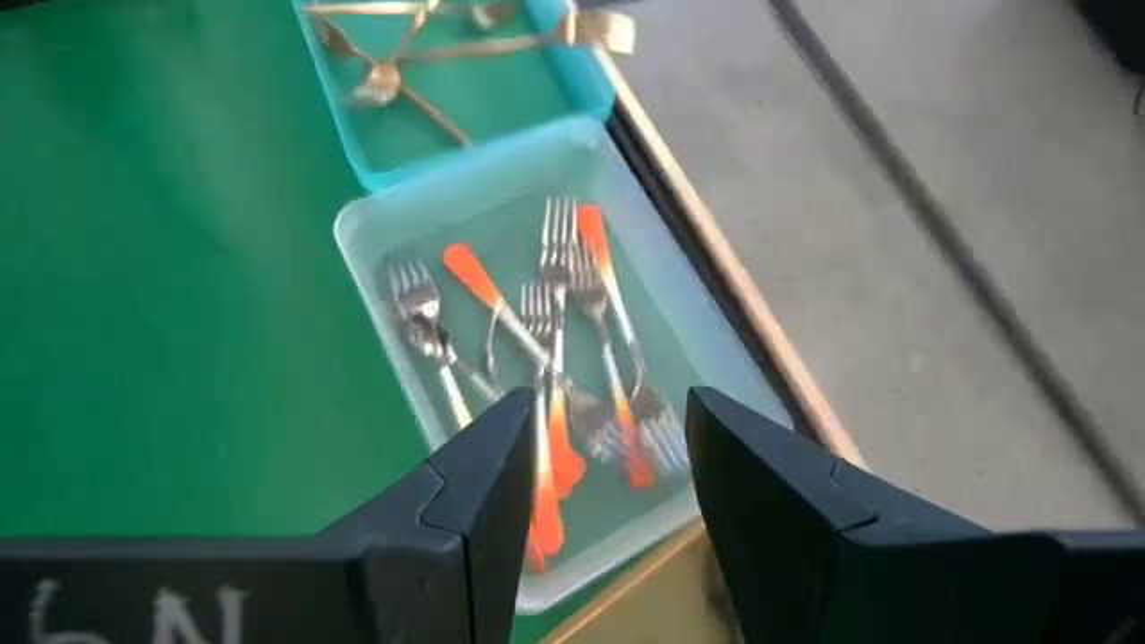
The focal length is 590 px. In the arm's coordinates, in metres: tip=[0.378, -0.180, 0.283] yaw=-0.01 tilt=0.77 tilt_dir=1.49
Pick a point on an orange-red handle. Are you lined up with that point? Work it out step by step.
Orange-red handle: at (458, 258)
Spot straight below the gripper: (555, 523)
Error right in the image ~ -0.073 m
Error up in the image ~ 0.178 m
Image right, in the arm's axes = (cos(yaw), sin(yaw)) = (cos(-0.01), sin(-0.01)) = (1.000, -0.010)
Image up, in the arm's axes = (-sin(yaw), cos(yaw)) = (0.010, 1.000)
Move = error right * image right + error up * image up = -0.073 * (1.000, -0.010) + 0.178 * (0.010, 1.000) = (-0.071, 0.179) m
Target = tip + move = (0.378, -0.180) + (-0.071, 0.179) = (0.307, -0.001) m
Distance to move = sqrt((-0.071)**2 + 0.179**2) = 0.193 m
Lined up (within 0.02 m)? 0.193 >= 0.02, so no
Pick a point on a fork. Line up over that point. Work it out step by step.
Fork: at (653, 412)
Spot straight below the gripper: (555, 523)
Error right in the image ~ 0.065 m
Error up in the image ~ 0.072 m
Image right, in the arm's axes = (cos(yaw), sin(yaw)) = (cos(-0.01), sin(-0.01)) = (1.000, -0.010)
Image up, in the arm's axes = (-sin(yaw), cos(yaw)) = (0.010, 1.000)
Move = error right * image right + error up * image up = 0.065 * (1.000, -0.010) + 0.072 * (0.010, 1.000) = (0.066, 0.071) m
Target = tip + move = (0.378, -0.180) + (0.066, 0.071) = (0.444, -0.109) m
Distance to move = sqrt(0.066**2 + 0.071**2) = 0.097 m
Lined up before the move (within 0.02 m)? 0.097 >= 0.02, so no
